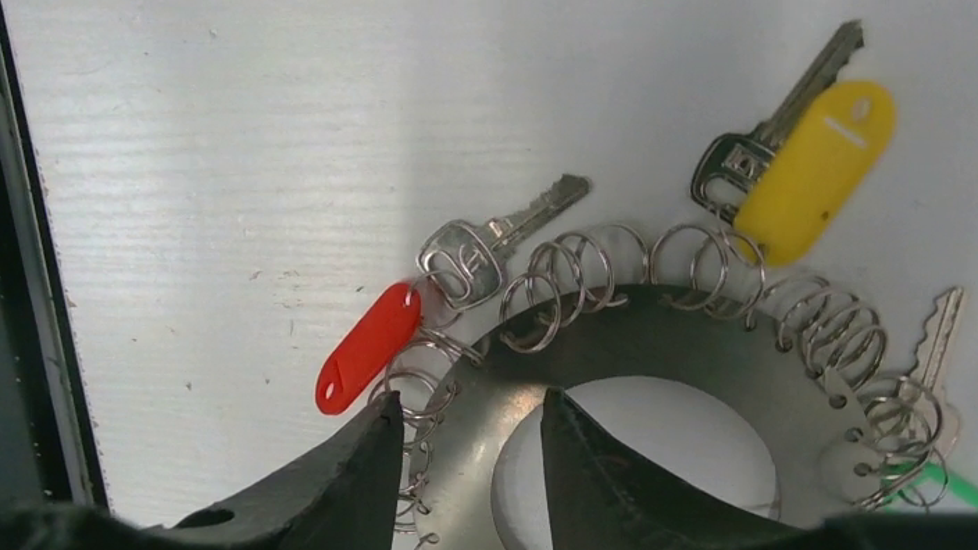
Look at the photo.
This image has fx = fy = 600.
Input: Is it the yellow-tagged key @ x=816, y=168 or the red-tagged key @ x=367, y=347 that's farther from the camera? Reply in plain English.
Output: Farther: the red-tagged key
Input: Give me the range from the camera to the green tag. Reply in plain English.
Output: Its depth is about 172 mm.
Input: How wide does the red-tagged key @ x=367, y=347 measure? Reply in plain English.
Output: Just about 15 mm.
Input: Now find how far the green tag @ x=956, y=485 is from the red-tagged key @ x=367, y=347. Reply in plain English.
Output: Best guess: 177 mm.
